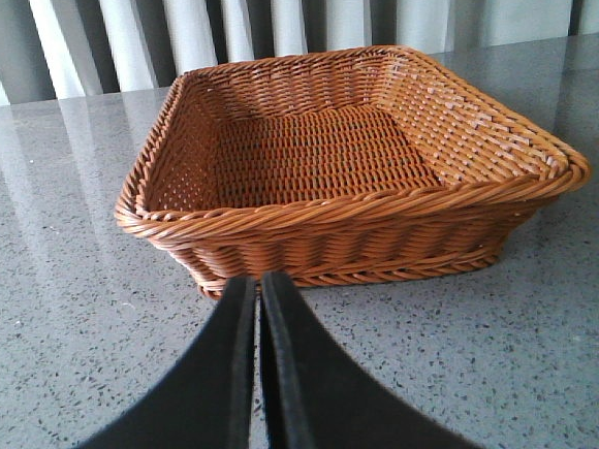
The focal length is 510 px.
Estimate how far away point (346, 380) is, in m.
0.07
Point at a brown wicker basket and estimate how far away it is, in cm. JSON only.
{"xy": [347, 165], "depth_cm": 41.1}
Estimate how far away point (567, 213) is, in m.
0.33
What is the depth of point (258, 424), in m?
0.23
